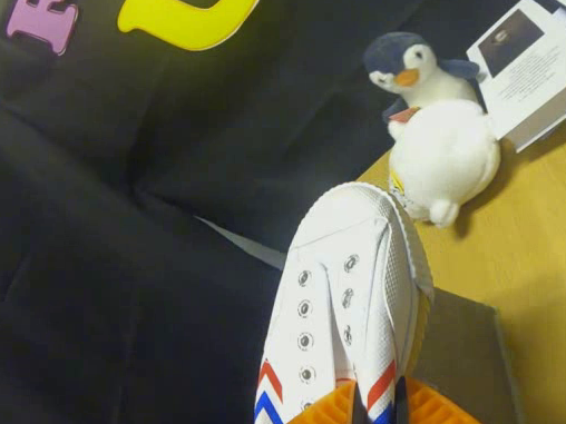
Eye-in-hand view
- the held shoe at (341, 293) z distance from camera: 6 inches
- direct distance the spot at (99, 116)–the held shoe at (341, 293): 38 inches
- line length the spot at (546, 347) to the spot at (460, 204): 9 inches
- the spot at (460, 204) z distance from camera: 16 inches
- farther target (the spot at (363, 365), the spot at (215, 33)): The spot at (215, 33)
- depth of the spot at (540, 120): 12 inches
